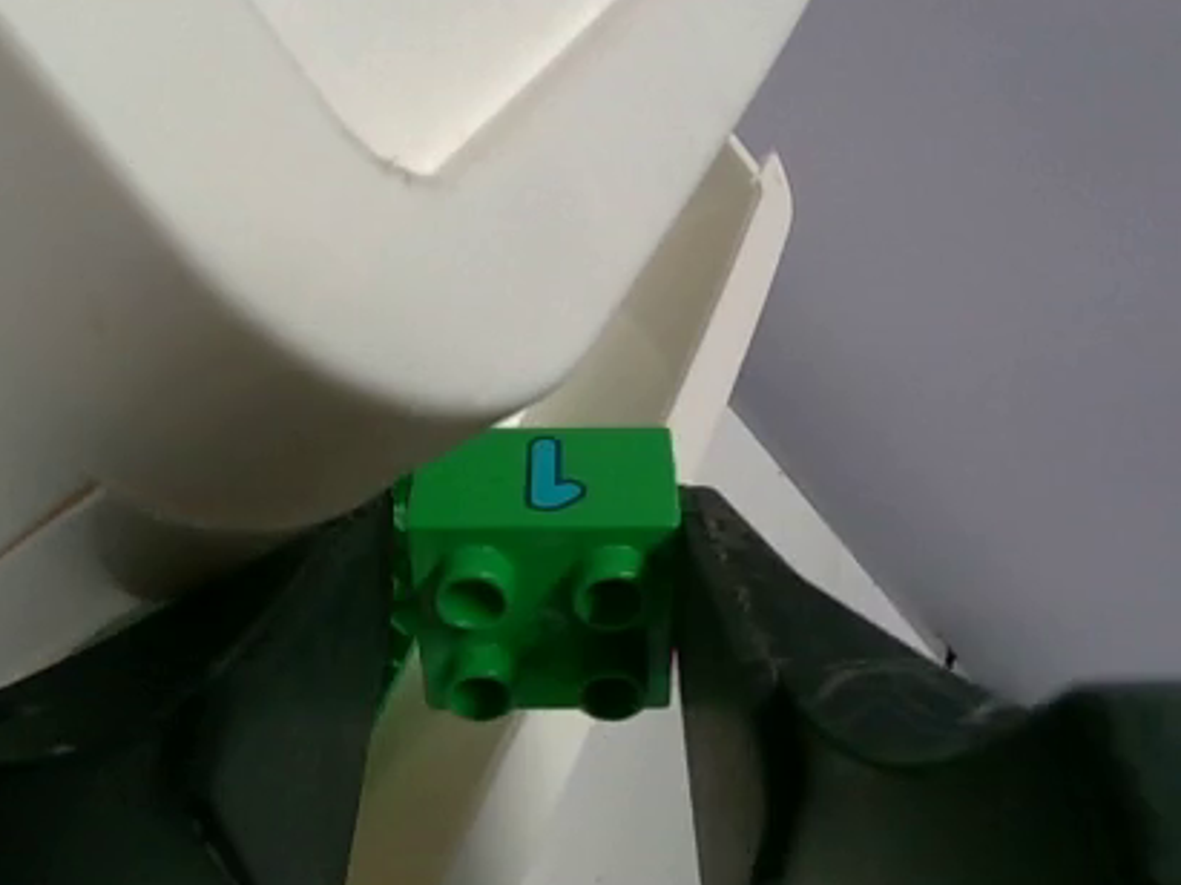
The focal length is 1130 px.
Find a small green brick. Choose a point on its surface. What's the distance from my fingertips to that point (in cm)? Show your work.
Where the fingertips would meet: pixel (526, 509), depth ≈ 14.9 cm
Small green brick: pixel (541, 530), depth ≈ 13.4 cm
Ahead = object depth − fingertip depth = 13.4 − 14.9 = -1.5 cm
Right of the fingertips ≈ 0.2 cm
Down from the fingertips ≈ 0.1 cm
Total distance = √(ahead² + right² + down²) = √((-1.5)² + 0.2² + 0.1²) = 1.5 cm
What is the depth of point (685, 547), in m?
0.132
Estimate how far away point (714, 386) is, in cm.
27.6
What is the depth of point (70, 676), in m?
0.082
